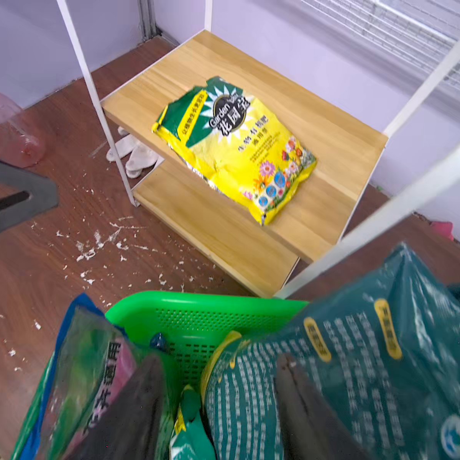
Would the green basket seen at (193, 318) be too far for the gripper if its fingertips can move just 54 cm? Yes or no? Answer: no
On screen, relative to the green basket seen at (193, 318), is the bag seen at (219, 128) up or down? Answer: up
